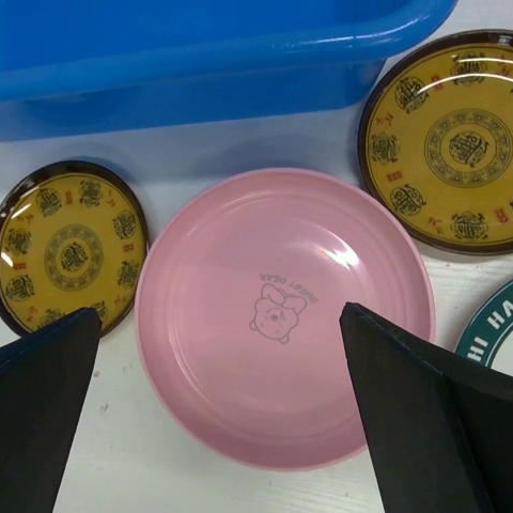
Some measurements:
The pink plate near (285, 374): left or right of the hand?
Hmm, right.
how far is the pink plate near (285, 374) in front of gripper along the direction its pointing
The pink plate near (285, 374): 4.8cm.
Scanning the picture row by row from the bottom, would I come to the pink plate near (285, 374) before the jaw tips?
Yes.
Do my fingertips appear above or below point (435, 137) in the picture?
In the picture, the fingertips are below point (435, 137).
